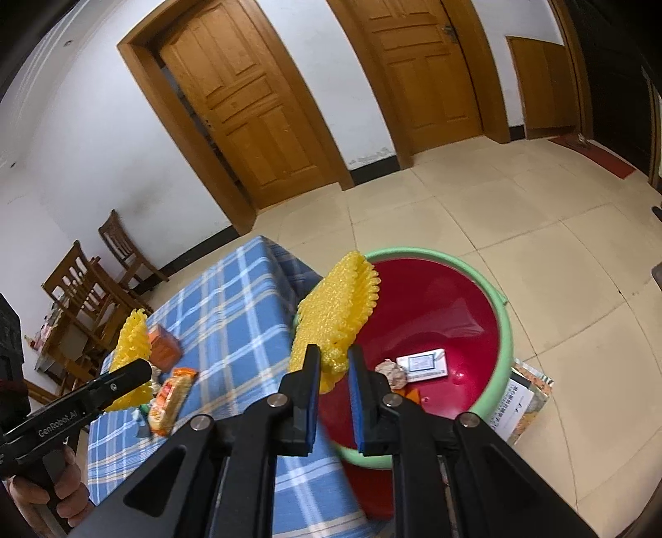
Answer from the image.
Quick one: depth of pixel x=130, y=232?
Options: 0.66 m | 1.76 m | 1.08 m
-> 1.76 m
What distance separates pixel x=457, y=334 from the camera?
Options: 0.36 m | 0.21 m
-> 0.36 m
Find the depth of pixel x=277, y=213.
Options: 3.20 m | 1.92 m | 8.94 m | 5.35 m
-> 1.92 m
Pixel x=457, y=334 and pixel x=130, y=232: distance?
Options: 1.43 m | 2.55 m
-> 2.55 m
